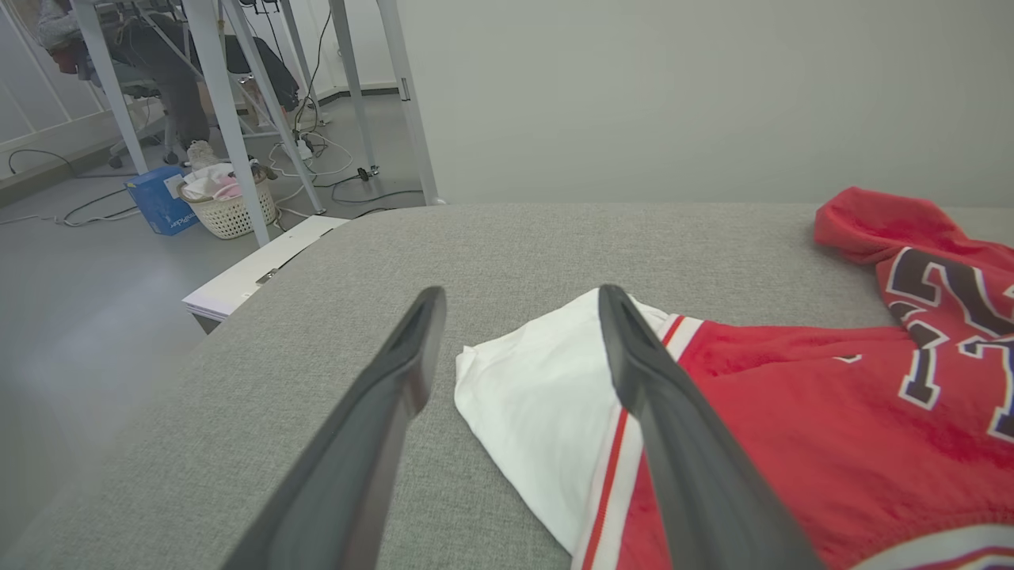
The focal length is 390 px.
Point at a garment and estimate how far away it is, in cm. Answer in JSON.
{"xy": [864, 410], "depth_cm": 15.7}
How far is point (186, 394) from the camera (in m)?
0.258
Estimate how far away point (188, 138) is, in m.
1.728
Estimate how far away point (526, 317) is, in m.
0.267
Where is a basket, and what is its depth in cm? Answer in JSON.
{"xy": [223, 216], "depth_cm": 118.3}
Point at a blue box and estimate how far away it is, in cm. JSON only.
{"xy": [153, 188], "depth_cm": 123.4}
